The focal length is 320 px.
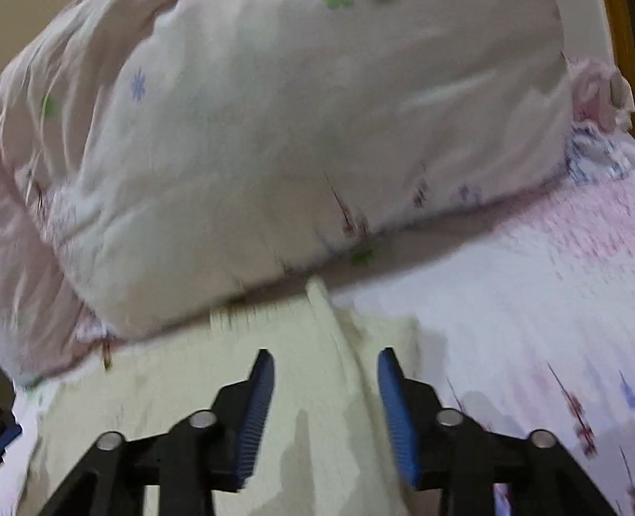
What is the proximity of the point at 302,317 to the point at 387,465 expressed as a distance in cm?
12.5

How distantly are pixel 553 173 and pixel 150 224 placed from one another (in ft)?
1.063

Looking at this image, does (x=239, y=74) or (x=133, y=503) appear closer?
(x=133, y=503)

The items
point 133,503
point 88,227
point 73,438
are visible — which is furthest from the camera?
point 73,438

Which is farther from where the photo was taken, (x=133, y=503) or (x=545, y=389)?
(x=545, y=389)

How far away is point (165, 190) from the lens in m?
0.190

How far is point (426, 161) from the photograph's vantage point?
18.8cm

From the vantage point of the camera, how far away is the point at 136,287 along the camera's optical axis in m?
0.247

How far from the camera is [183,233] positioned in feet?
0.685

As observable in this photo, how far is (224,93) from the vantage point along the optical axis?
15.4 cm

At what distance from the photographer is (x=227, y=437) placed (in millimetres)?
71

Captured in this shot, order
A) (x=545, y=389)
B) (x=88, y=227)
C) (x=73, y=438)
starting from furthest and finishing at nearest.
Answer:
(x=73, y=438) → (x=88, y=227) → (x=545, y=389)

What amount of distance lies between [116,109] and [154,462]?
0.209 metres

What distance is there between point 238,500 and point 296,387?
86 mm

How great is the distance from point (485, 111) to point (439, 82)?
0.135 feet

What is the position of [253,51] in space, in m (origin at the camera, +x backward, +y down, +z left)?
(-0.142, -0.109, 0.034)

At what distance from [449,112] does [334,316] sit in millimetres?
151

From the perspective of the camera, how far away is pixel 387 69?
5.69 inches

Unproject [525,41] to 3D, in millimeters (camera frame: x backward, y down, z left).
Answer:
(-143, -148, -135)

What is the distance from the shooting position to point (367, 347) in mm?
195

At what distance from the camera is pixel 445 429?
6.9cm

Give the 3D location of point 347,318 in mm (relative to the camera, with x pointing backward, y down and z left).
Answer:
(-219, 41, -20)

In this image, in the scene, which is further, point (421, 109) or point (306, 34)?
point (421, 109)
